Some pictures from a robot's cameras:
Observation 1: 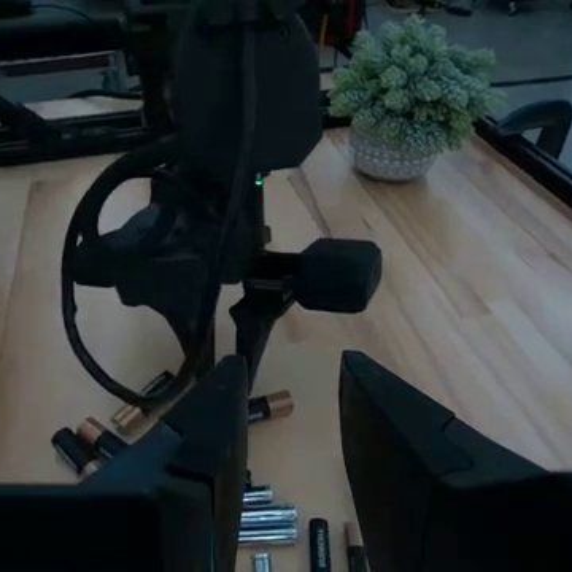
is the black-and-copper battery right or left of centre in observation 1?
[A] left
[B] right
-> A
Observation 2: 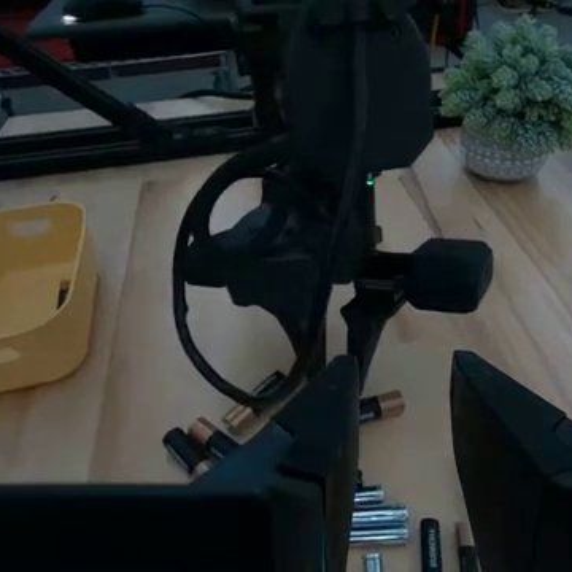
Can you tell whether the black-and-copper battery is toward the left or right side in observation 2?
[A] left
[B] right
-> A
